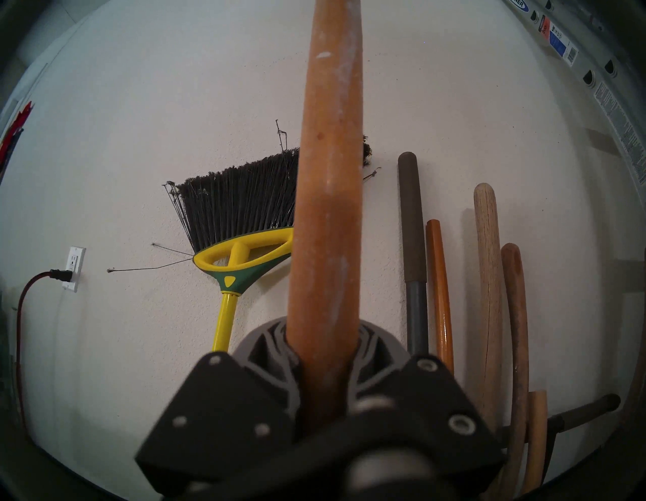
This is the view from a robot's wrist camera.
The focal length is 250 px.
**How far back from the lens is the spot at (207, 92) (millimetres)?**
589 mm.

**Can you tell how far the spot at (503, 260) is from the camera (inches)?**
14.8 in.

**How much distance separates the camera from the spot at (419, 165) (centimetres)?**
45.9 cm.

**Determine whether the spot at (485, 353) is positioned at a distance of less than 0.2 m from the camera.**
Nope.

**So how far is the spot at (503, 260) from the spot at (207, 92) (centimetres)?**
76.4 cm.

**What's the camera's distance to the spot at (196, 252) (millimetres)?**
411 mm.

